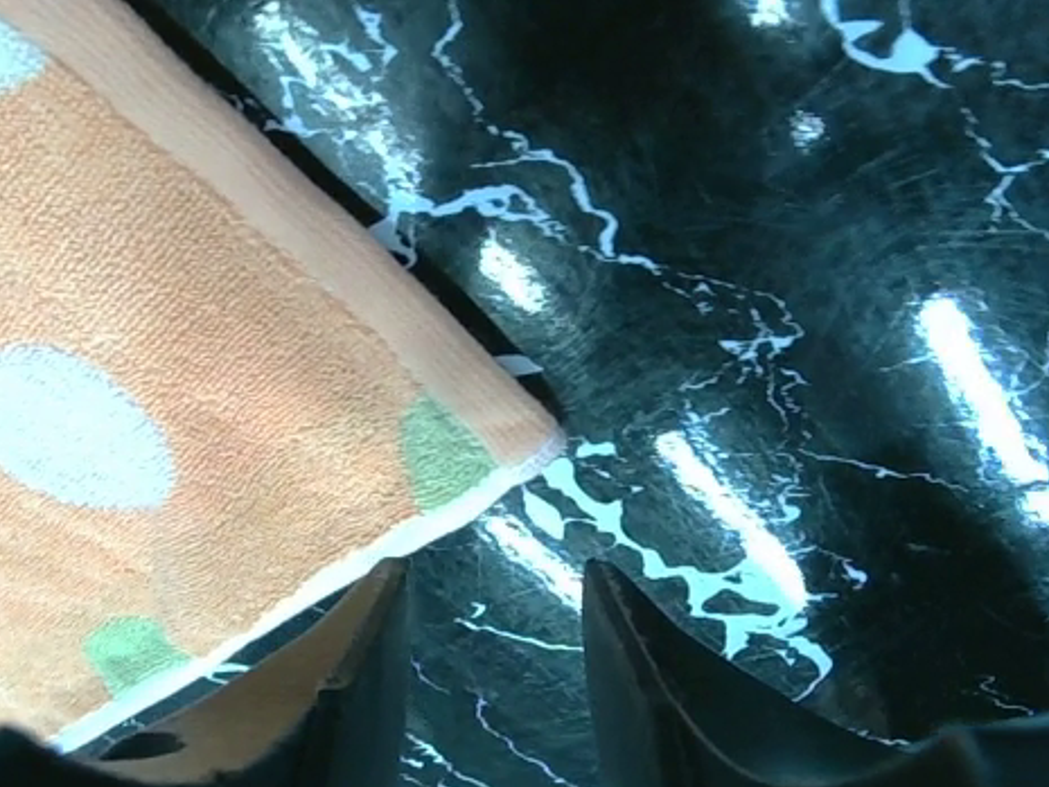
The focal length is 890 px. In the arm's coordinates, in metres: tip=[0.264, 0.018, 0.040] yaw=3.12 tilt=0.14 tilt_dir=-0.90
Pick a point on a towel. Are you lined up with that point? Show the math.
Towel: at (118, 400)
Going straight down, the gripper lands at: (508, 464)
Offset right in the picture ≈ -0.075 m
Offset up in the picture ≈ 0.009 m
Picture right, in the arm's axes = (cos(yaw), sin(yaw)) = (cos(3.12), sin(3.12)) = (-1.000, 0.022)
Picture up, in the arm's axes = (-sin(yaw), cos(yaw)) = (-0.022, -1.000)
Move = offset right × picture right + offset up × picture up = -0.075 × (-1.000, 0.022) + 0.009 × (-0.022, -1.000) = (0.075, -0.011) m
Goal = tip + move = (0.264, 0.018) + (0.075, -0.011) = (0.339, 0.007) m
Distance to move = √(0.075² + (-0.011)²) = 0.076 m
Lined up (within 0.02 m)? 0.076 ≥ 0.02, so no
